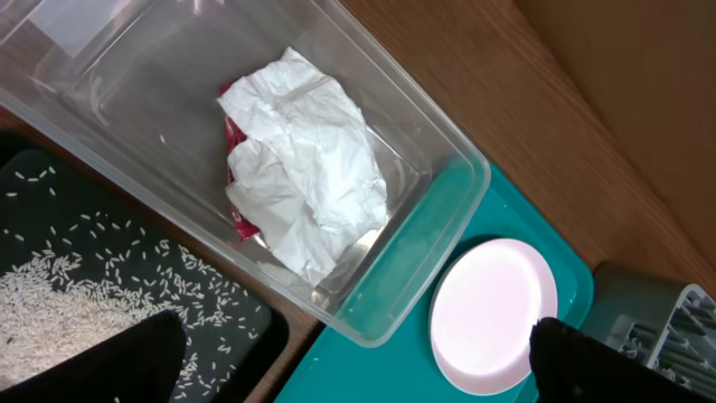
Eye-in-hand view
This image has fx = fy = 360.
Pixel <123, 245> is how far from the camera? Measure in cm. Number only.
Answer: 30.3
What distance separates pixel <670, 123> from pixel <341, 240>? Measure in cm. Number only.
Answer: 43.5
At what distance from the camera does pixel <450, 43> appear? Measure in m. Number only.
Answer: 0.412
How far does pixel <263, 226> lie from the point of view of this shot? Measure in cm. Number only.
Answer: 29.4
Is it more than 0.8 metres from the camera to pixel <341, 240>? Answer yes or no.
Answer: no
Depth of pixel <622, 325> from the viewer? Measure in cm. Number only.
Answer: 45.4
